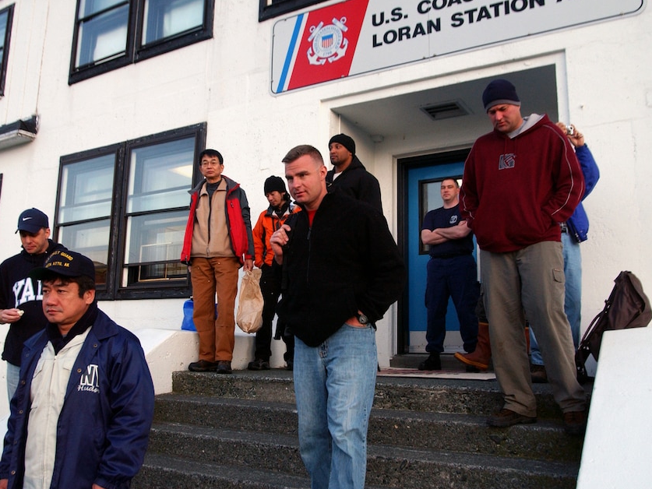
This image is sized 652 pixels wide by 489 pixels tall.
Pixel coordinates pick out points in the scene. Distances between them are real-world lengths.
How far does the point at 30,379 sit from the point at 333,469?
1352 mm

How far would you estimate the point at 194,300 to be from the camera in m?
5.47

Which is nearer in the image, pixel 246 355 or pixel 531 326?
pixel 531 326

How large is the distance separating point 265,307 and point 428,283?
153 cm

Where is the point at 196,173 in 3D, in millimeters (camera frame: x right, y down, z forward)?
(-1486, -818, 7025)

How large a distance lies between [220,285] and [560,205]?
2986 millimetres

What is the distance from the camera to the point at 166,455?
14.2 feet

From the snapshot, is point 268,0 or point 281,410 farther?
point 268,0

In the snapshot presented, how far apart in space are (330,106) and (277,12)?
1.36 m

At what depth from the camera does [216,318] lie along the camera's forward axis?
216 inches

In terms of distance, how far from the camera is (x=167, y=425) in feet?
15.3

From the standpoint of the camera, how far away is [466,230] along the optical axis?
5.22 meters

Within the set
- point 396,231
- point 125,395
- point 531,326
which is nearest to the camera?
point 125,395

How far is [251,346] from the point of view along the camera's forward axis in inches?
239

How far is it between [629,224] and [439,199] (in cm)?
234

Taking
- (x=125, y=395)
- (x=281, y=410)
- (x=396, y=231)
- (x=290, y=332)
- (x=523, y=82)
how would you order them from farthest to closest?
(x=396, y=231) > (x=523, y=82) > (x=281, y=410) > (x=290, y=332) > (x=125, y=395)

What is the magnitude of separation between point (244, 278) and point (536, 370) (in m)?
2.52

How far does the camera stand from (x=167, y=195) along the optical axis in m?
7.36

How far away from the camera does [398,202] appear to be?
6.85 metres

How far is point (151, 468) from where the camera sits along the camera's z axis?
4.00m

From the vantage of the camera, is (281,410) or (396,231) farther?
(396,231)

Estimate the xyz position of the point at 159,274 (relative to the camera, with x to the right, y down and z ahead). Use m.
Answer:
(-1.99, 0.36, 7.29)

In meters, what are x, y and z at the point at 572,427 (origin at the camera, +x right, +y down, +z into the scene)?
(1.33, 0.99, 3.37)
